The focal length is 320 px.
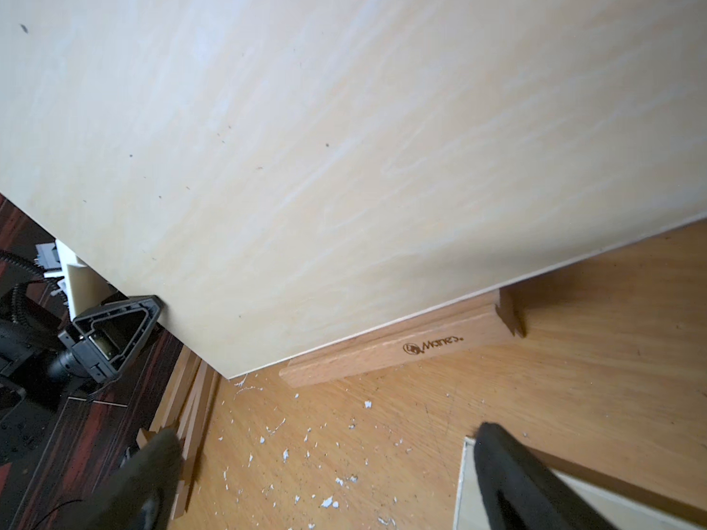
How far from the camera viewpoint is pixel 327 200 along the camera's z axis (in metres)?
0.171

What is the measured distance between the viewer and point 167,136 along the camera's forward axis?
0.168 metres

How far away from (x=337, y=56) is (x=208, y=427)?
0.486 metres

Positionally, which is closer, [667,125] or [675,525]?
[667,125]

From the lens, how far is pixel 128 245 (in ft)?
0.791

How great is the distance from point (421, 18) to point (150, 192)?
18.3 centimetres

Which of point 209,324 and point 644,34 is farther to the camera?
point 209,324

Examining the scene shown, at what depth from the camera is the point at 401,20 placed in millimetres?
114

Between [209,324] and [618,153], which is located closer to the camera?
[618,153]

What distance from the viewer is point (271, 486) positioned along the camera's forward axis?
1.029ft

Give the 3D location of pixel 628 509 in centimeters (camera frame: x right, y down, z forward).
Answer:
(11.8, 9.9, 15.5)

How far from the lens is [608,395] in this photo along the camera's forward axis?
176 mm

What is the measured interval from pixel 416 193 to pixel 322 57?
0.225 feet

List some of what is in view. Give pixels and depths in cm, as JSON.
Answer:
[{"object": "small light-wood tabletop easel", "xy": [403, 347], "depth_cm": 23.9}]

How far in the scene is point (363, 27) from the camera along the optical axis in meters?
0.117

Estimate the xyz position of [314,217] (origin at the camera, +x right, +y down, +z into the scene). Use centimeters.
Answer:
(-2.3, -2.5, 18.0)

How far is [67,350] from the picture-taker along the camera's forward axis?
0.289 m

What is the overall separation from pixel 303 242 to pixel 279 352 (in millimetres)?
142
